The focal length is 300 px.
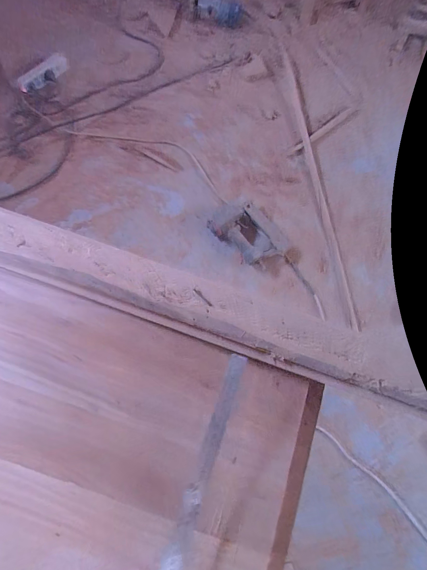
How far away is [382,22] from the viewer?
4.527 ft

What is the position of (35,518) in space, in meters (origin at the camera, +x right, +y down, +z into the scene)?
(-0.214, 0.280, 0.362)

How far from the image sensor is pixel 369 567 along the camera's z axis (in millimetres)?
741

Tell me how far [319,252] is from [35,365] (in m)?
0.819

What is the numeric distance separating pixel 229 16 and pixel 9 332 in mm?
1505

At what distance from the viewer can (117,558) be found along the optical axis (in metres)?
0.356

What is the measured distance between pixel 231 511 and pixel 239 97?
4.254 ft

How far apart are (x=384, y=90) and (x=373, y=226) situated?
60.9 centimetres

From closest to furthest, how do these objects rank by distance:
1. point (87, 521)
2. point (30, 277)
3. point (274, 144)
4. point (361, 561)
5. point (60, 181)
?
point (87, 521) → point (30, 277) → point (361, 561) → point (60, 181) → point (274, 144)

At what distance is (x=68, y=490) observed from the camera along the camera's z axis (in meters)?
0.373

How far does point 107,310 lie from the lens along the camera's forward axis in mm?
435

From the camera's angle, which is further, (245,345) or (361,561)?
(361,561)

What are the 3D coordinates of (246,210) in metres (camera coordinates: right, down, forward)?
(0.108, -0.243, 0.983)

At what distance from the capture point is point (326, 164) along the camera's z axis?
1090 millimetres

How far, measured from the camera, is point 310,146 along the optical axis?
1097mm

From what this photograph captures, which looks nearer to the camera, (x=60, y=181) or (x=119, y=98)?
(x=60, y=181)

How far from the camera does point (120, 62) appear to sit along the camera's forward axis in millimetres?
1289

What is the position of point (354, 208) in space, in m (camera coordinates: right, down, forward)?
(0.478, -0.260, 1.023)

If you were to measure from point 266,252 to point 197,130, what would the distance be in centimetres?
53.9

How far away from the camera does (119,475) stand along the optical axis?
0.377 metres

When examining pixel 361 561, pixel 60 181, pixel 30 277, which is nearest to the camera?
pixel 30 277

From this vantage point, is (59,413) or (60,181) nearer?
(59,413)

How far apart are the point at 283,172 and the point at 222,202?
27.3cm
